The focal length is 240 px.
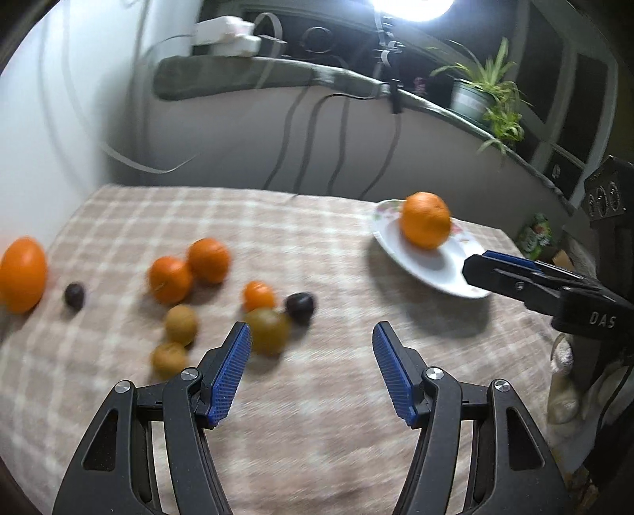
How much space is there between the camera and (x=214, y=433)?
109 millimetres

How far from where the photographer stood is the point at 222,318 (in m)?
0.17

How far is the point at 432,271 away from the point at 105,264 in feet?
1.16

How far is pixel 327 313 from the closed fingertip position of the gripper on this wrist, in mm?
70

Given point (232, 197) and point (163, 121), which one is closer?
point (232, 197)

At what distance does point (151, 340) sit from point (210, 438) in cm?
8.1

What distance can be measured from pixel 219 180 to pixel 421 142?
0.42 metres

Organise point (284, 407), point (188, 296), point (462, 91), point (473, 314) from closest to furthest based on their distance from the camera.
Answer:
point (284, 407), point (188, 296), point (473, 314), point (462, 91)

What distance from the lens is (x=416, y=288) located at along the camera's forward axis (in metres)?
0.24

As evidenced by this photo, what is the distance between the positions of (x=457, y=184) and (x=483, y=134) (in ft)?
0.49

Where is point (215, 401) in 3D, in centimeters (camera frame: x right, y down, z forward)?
(-3.2, 4.6, 6.7)

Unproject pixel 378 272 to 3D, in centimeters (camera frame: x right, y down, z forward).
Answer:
(6.9, 0.9, 24.9)

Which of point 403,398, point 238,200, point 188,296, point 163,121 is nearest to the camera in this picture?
point 403,398

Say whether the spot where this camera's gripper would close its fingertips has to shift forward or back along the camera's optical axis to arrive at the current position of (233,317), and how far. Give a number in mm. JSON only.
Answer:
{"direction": "forward", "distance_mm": 47}

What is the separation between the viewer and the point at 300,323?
186 millimetres

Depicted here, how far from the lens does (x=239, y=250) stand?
230mm

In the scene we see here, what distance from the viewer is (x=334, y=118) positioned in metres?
0.39

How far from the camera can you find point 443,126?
0.41 meters

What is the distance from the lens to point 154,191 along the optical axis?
0.28 meters

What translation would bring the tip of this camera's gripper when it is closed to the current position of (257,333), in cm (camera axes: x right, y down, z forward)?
(-3.5, 1.0, 1.8)

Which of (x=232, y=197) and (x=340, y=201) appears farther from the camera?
(x=340, y=201)

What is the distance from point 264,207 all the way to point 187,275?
148 millimetres

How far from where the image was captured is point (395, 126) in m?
0.41

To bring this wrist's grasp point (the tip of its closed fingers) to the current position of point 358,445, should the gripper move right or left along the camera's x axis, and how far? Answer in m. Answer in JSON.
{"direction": "right", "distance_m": 0.029}

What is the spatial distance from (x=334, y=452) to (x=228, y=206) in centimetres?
27.1

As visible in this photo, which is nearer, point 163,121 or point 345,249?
point 345,249

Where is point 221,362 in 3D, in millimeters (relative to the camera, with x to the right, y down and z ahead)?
(-34, 37, 81)
